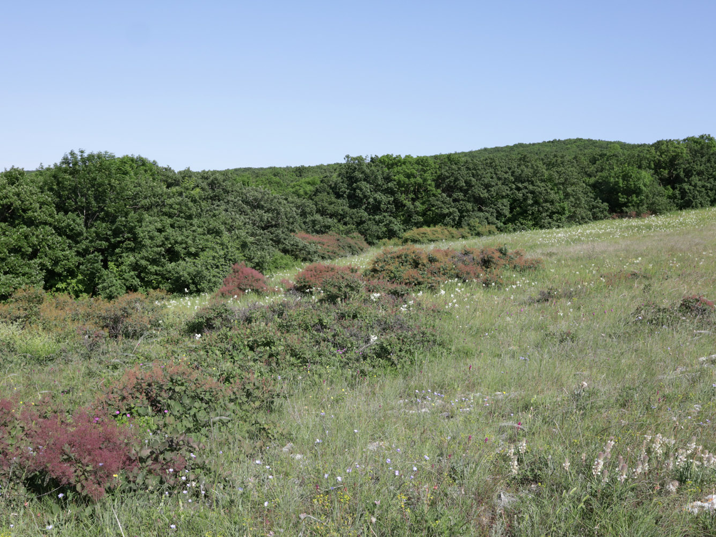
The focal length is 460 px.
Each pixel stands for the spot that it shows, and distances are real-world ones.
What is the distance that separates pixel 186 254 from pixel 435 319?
46.0 ft

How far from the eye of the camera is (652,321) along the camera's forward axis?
7378mm

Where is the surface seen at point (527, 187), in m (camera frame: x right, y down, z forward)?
(16.38, -7.88, 44.11)

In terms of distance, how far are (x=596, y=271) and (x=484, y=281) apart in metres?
2.97

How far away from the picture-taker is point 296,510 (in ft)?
9.86

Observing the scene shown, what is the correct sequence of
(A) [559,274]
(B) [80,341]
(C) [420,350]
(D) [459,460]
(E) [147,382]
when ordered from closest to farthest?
1. (D) [459,460]
2. (E) [147,382]
3. (C) [420,350]
4. (B) [80,341]
5. (A) [559,274]

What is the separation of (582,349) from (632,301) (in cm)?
323

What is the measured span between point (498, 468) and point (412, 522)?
0.93m

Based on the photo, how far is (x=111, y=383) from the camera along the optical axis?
5.51m

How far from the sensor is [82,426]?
355 centimetres

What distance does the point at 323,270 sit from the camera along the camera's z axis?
12.2 m

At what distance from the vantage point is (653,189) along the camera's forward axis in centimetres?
4259

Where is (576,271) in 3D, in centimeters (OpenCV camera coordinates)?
(585, 9, 1219)

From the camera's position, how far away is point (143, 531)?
112 inches

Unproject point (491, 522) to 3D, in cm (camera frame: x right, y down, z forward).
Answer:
(85, 163, 292)

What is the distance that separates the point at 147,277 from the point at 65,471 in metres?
16.6

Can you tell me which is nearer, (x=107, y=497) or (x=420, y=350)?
(x=107, y=497)

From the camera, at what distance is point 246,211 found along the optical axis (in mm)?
27649

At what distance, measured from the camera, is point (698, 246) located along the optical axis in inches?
588

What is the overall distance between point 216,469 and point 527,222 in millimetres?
44828

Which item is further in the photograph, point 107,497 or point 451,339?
point 451,339

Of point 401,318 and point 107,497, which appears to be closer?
point 107,497

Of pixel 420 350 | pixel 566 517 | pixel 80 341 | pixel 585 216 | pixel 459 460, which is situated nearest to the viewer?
pixel 566 517
